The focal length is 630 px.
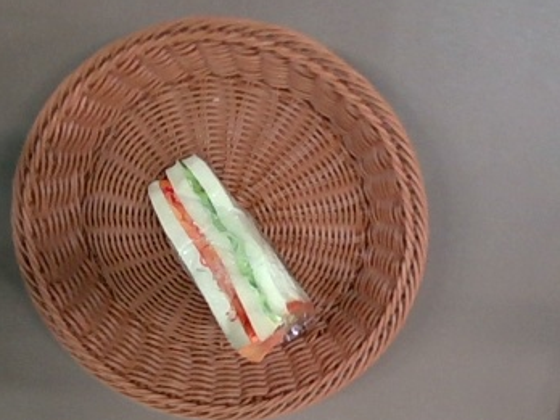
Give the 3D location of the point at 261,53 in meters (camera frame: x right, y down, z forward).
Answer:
(-0.012, -0.103, 0.419)

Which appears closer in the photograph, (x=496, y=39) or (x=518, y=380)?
(x=496, y=39)

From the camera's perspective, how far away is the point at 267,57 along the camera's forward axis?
420 millimetres

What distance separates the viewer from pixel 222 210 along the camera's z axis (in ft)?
1.38

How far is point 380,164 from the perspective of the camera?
43.6 centimetres

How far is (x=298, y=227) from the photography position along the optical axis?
0.47m

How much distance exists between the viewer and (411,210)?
42.3 cm

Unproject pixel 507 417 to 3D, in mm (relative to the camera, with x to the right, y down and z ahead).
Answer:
(196, 178, 524)

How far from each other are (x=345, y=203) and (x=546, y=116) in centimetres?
16.2

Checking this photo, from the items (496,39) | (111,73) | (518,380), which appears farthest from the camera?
(518,380)

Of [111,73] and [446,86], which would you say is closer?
[111,73]

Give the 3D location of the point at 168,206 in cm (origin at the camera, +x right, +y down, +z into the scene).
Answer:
(-7.7, -0.2, 43.5)

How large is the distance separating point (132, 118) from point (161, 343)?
180mm

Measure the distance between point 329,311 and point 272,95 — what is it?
6.81 inches

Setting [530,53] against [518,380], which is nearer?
[530,53]

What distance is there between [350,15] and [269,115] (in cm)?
9.1

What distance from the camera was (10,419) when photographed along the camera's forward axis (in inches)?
21.25

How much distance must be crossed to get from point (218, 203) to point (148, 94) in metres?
0.10

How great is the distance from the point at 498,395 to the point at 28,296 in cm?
40.2

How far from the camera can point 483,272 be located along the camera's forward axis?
0.49m

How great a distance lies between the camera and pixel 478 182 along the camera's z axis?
0.48 metres

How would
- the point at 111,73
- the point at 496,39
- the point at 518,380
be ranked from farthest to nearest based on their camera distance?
the point at 518,380 → the point at 496,39 → the point at 111,73

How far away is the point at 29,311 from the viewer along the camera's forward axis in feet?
1.69
